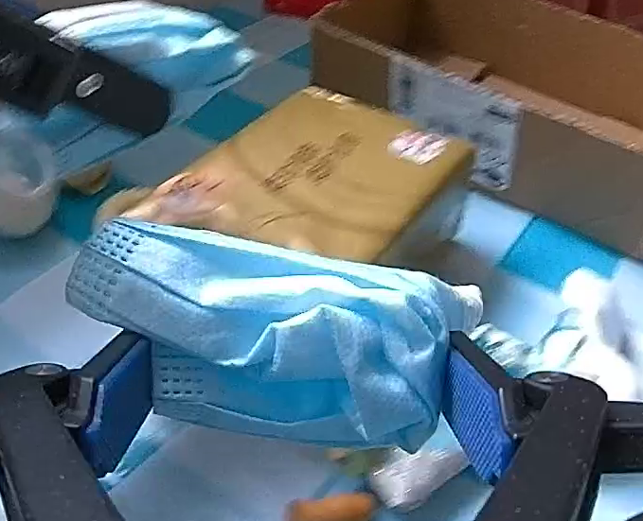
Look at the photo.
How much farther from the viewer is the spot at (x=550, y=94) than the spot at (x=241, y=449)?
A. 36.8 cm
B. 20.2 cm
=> B.
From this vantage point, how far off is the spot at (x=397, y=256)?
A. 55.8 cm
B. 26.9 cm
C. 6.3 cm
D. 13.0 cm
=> B.
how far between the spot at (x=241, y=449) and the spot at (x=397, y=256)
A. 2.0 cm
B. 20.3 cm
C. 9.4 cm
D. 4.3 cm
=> C.
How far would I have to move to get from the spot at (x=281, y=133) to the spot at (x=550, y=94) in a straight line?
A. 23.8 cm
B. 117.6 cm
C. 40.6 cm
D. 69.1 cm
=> A.
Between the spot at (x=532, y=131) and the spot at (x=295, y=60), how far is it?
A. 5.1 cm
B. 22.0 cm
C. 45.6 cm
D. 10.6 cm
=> B.
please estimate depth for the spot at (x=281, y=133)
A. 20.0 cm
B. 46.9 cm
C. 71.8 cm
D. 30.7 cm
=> D.
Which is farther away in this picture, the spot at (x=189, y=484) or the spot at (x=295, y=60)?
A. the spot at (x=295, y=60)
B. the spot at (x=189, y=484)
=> A.
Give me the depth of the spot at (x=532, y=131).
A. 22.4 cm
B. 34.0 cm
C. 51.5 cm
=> B.
